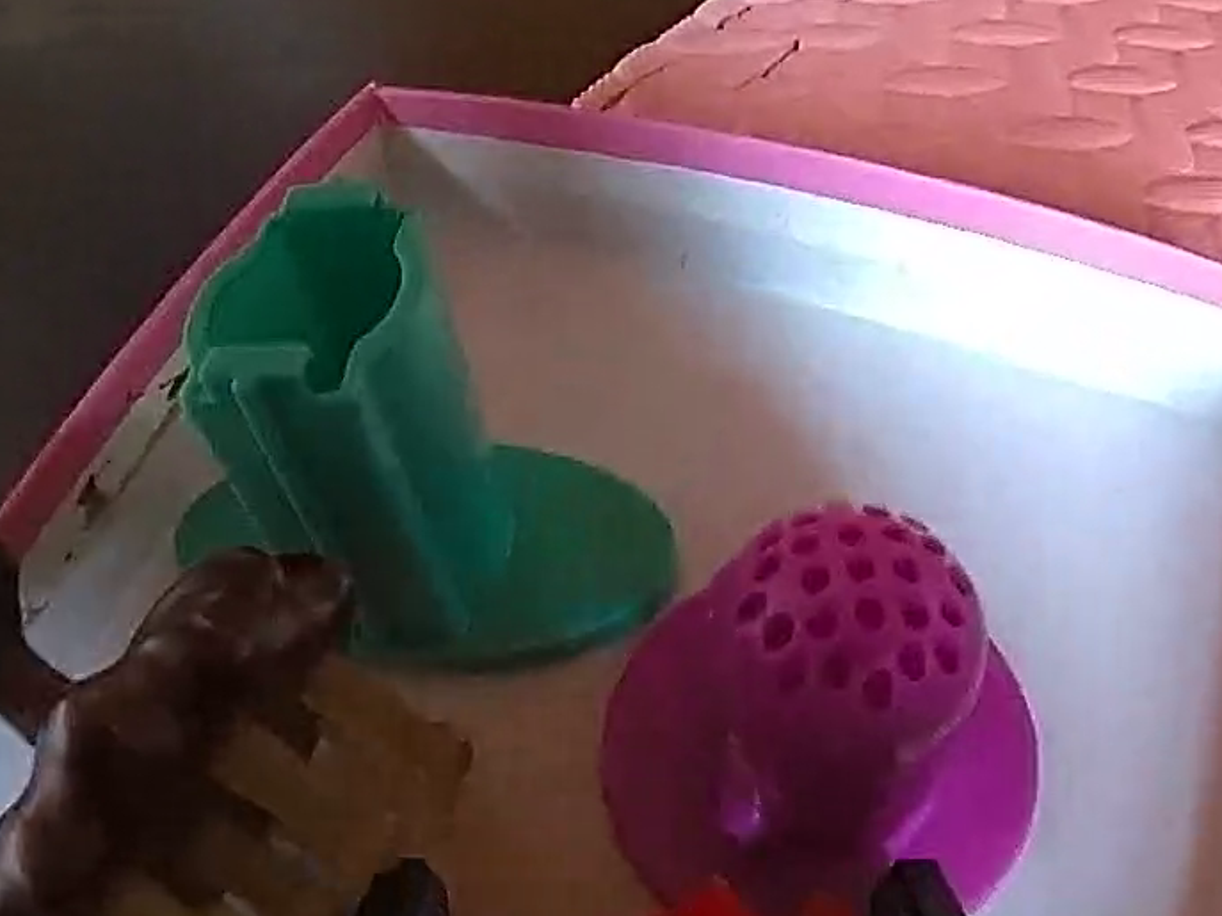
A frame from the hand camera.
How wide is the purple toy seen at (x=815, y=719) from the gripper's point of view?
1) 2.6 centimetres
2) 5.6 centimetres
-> 2
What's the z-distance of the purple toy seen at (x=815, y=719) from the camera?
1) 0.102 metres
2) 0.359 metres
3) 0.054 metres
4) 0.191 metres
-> 1
